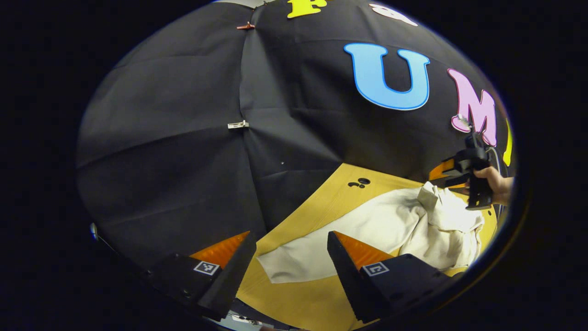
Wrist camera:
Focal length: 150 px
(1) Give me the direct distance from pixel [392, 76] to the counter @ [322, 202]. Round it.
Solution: 22in.
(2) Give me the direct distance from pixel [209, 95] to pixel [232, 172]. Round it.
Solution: 15in.
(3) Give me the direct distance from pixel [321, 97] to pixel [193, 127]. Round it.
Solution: 20in.
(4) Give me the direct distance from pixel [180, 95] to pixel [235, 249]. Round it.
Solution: 22in.
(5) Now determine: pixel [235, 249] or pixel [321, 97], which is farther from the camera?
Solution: Pixel [321, 97].
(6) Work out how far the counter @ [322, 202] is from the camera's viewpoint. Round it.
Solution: 17in.
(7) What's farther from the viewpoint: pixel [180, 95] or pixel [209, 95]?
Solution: Pixel [209, 95].
